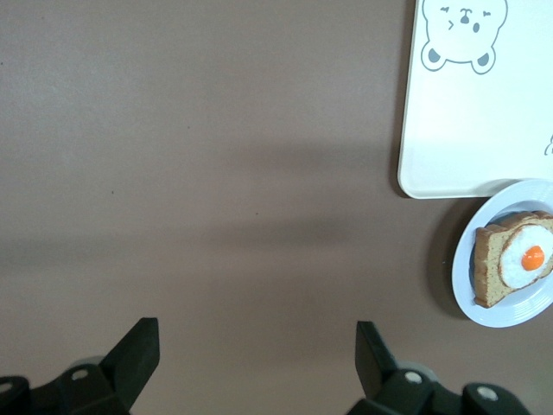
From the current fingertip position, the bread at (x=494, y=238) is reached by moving 0.287 meters to the right, 0.004 meters up and 0.265 meters forward.
